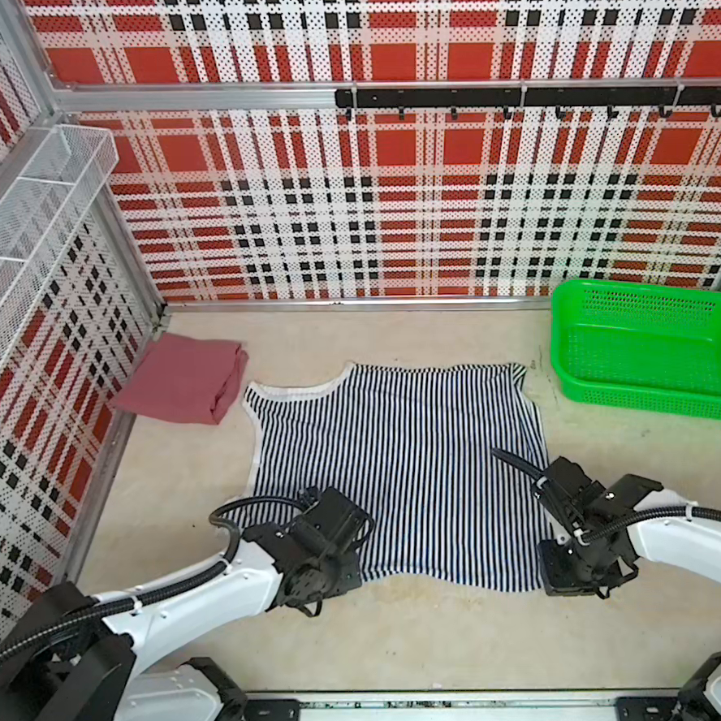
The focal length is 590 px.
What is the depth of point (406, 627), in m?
0.838
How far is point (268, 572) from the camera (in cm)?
59.0
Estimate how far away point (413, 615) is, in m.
0.850
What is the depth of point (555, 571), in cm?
76.5
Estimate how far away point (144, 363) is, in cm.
111.7
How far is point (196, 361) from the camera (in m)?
1.117
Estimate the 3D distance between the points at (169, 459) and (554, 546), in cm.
65.4
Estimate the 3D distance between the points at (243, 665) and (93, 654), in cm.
43.4
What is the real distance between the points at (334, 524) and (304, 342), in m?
0.569
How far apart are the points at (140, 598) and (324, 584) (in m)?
0.281
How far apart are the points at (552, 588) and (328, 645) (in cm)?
32.1
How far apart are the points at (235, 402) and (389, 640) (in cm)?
49.6
